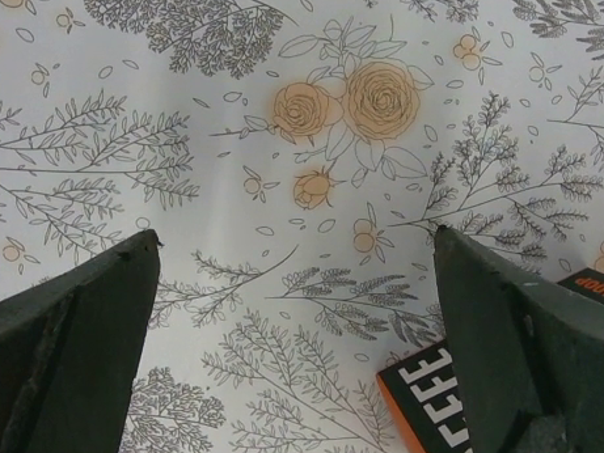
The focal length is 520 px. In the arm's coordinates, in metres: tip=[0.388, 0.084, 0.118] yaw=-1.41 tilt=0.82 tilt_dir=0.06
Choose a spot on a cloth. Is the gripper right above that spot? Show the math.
Cloth: at (295, 236)
Where the gripper would land: (274, 208)
Error right in the picture ≈ 0.010 m
Error up in the picture ≈ -0.015 m
Picture right, in the arm's axes = (cos(yaw), sin(yaw)) = (cos(-1.41), sin(-1.41)) = (0.160, -0.987)
Picture up, in the arm's axes = (-sin(yaw), cos(yaw)) = (0.987, 0.160)
Move = error right × picture right + error up × picture up = 0.010 × (0.160, -0.987) + (-0.015) × (0.987, 0.160) = (-0.013, -0.012) m
Goal = tip + move = (0.388, 0.084) + (-0.013, -0.012) = (0.375, 0.072) m
Distance to move = √((-0.013)² + (-0.012)²) = 0.018 m
Lined up (within 0.02 m)? 0.018 < 0.02, so yes
